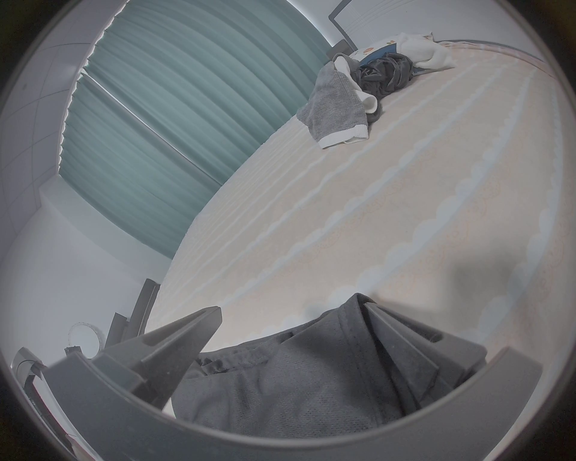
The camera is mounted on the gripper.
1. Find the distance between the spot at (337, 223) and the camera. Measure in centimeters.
The camera is 16.5 centimeters from the spot at (337, 223).
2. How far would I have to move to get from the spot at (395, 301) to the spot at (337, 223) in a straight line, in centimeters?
Somewhere around 9.7 centimeters.
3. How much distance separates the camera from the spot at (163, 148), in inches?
It's about 46.6 inches away.
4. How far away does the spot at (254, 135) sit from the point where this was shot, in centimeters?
Close to 129.7 centimeters.
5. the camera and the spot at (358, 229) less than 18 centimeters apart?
yes
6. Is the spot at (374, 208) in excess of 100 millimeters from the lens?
yes
